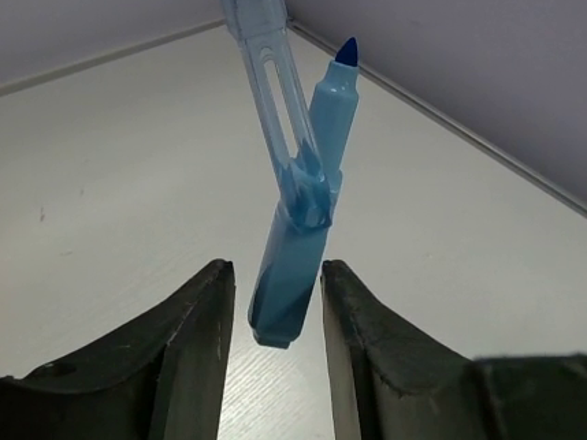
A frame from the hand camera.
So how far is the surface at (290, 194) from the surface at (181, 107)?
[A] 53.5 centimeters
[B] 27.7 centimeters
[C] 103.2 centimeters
[A]
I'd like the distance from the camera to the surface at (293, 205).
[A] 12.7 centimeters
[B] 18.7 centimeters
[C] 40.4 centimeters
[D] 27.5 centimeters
[A]
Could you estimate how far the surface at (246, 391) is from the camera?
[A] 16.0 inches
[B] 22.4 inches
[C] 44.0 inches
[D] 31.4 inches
[A]
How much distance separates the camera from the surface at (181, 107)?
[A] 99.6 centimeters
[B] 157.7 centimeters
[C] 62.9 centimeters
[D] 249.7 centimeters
[C]
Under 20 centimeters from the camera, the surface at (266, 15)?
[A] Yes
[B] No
[A]
